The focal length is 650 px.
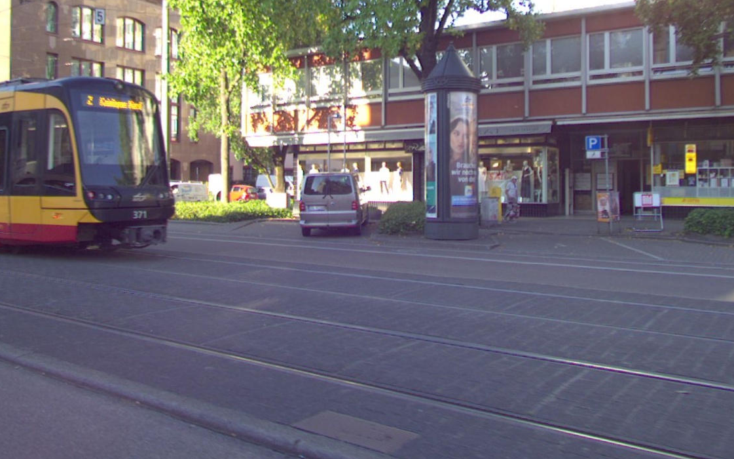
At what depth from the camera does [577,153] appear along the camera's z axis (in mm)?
32096

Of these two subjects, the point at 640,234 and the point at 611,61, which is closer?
the point at 640,234

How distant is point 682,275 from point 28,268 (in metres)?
11.3

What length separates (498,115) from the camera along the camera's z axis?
26.9m

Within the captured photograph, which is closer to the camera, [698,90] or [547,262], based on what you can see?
[547,262]

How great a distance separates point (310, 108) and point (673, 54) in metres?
16.5

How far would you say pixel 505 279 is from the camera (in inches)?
424

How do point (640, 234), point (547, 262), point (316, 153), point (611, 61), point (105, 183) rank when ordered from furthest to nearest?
point (316, 153), point (611, 61), point (640, 234), point (547, 262), point (105, 183)

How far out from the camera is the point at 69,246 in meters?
11.4

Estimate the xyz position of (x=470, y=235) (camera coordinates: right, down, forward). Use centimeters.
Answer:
(281, 14, 1799)

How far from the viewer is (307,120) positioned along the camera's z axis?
32113 millimetres

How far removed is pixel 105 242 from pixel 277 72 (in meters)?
18.9

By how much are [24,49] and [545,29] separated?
115 feet

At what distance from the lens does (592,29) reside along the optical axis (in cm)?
2467

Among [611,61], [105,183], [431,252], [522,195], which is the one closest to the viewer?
[105,183]

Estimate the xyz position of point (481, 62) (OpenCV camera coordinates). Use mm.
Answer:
(4868, -6865, 27326)

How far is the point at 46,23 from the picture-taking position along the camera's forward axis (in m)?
43.5

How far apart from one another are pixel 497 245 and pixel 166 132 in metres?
8.68

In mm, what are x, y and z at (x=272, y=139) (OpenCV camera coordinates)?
(-4964, -4586, 33703)

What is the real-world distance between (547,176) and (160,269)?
67.4 feet

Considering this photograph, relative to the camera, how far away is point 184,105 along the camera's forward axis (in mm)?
12611

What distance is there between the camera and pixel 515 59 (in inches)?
1046
